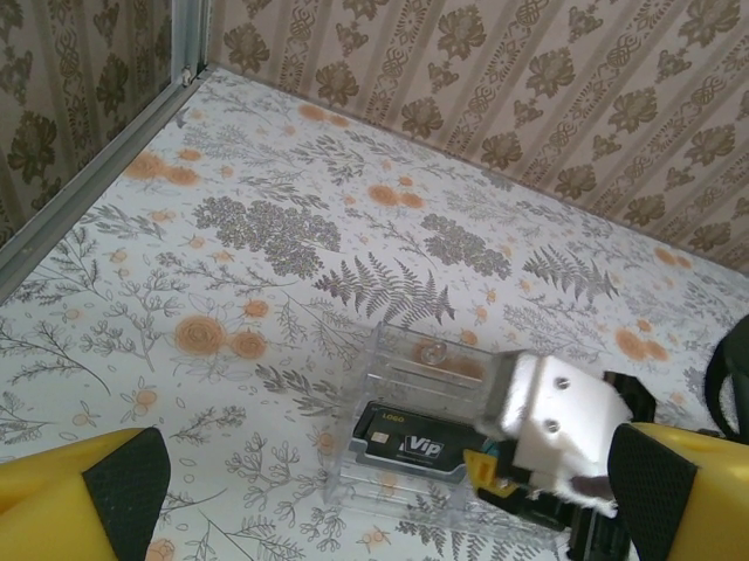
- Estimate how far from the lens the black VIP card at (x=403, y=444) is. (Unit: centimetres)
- about 32.9 cm
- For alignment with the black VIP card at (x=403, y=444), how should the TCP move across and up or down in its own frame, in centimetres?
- 1.5 cm to the right; 17.8 cm down
